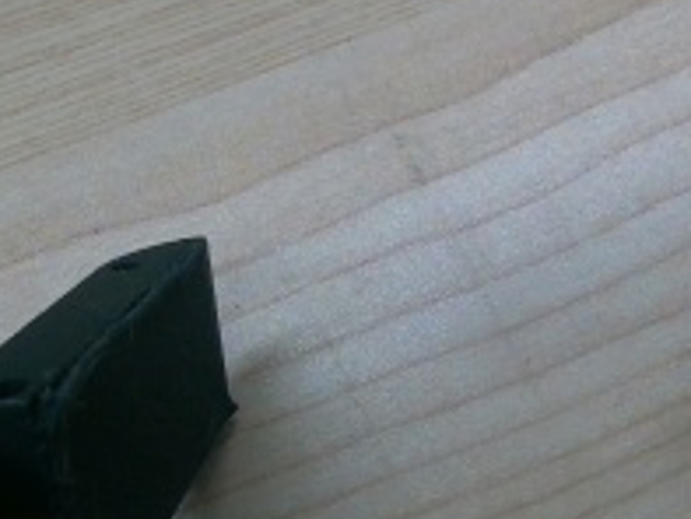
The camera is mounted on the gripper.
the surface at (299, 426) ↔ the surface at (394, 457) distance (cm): 1.3
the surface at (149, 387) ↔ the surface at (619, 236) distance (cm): 6.7
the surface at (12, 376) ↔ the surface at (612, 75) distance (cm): 9.6
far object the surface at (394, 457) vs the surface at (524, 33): surface at (524, 33)
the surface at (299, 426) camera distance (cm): 10.0
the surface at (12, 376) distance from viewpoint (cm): 6.7
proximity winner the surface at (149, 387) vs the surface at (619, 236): surface at (149, 387)
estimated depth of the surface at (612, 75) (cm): 12.0
